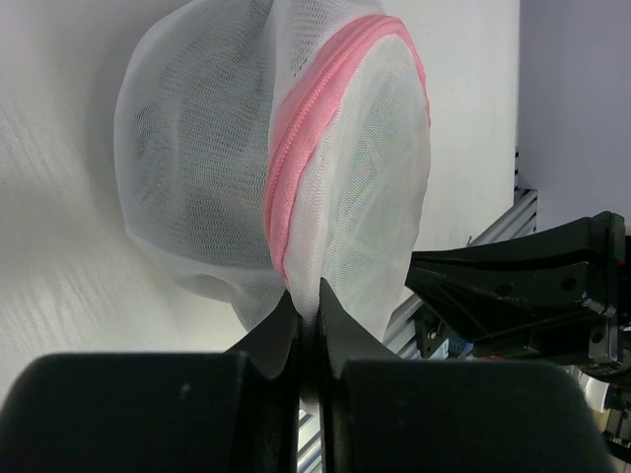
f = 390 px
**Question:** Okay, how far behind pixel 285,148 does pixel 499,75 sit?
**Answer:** 15.4 inches.

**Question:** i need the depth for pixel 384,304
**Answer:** 8.6 inches.

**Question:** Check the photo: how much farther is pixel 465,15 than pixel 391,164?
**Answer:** 8.7 inches.

